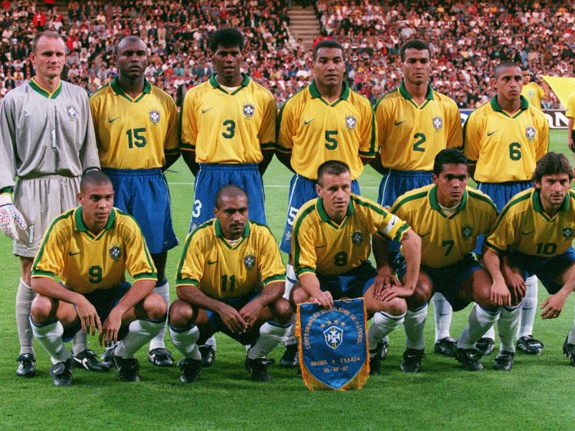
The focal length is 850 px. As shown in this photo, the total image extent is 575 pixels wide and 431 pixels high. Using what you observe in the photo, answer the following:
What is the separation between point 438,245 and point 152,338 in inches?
75.6

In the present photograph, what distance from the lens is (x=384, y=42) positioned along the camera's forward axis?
104 feet

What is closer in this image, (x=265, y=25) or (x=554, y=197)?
(x=554, y=197)

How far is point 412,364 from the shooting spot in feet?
17.6

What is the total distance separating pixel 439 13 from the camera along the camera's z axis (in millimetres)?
33710

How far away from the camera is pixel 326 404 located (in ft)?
15.4

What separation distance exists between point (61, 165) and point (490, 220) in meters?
2.76

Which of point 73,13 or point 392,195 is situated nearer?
point 392,195

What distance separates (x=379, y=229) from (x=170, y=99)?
5.76 ft

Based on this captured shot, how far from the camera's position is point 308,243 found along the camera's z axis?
207 inches

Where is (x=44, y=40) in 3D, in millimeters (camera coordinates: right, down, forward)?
(-1485, -1071, 5209)

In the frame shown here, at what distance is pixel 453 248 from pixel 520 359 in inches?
34.5

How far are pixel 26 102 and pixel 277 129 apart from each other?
173 centimetres

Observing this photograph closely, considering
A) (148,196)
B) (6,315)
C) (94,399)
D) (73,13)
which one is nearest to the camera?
(94,399)

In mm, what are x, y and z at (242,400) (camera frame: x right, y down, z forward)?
(-253, 1037, 4760)

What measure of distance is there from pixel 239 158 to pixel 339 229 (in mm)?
920

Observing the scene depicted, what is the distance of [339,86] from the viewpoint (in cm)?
592

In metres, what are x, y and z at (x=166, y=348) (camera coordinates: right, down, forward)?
(-0.84, 0.92, 5.90)

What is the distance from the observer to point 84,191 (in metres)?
4.97

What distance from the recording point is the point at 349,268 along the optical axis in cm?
549

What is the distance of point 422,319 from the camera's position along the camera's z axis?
17.5ft

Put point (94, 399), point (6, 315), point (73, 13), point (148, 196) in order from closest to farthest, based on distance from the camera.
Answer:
point (94, 399)
point (148, 196)
point (6, 315)
point (73, 13)

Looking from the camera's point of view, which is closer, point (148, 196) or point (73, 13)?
point (148, 196)
